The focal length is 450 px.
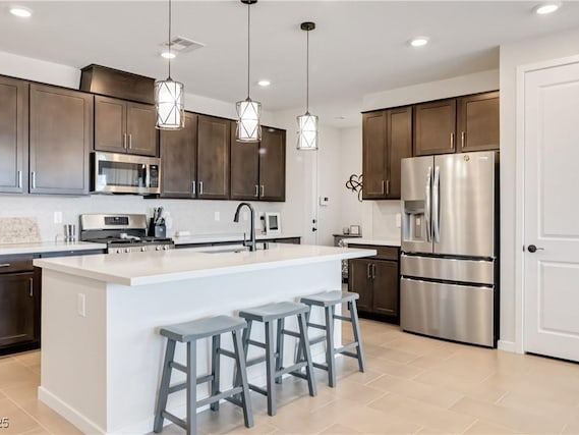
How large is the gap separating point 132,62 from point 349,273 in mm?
3276

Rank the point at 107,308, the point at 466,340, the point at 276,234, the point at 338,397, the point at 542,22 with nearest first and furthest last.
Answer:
the point at 107,308 → the point at 338,397 → the point at 542,22 → the point at 466,340 → the point at 276,234

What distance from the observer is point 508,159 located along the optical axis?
3972 mm

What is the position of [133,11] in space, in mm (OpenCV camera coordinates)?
(-1128, -1489, 3237)

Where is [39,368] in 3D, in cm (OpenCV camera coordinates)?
(-192, 115, 340)

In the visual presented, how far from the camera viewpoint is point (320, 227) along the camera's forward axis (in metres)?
7.13

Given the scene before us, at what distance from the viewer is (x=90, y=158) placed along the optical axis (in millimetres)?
4399

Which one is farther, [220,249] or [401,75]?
[401,75]

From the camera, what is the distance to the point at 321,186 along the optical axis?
7.14 m

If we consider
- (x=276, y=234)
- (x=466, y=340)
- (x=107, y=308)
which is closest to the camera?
(x=107, y=308)

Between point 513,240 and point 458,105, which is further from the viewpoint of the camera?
point 458,105

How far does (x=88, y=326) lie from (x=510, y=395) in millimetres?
2675

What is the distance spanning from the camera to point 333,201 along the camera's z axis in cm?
750

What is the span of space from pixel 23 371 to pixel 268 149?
13.5 ft

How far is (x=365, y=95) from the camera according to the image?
18.5 feet

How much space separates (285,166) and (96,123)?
2.98m

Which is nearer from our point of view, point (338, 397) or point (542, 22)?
point (338, 397)

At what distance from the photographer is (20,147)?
3932mm

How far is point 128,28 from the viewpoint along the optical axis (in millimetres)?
3522

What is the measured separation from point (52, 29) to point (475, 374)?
4.22 m

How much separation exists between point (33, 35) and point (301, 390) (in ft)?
11.5

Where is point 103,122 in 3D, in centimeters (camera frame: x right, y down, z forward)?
(-187, -95, 448)

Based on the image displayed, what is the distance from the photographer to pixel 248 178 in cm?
612
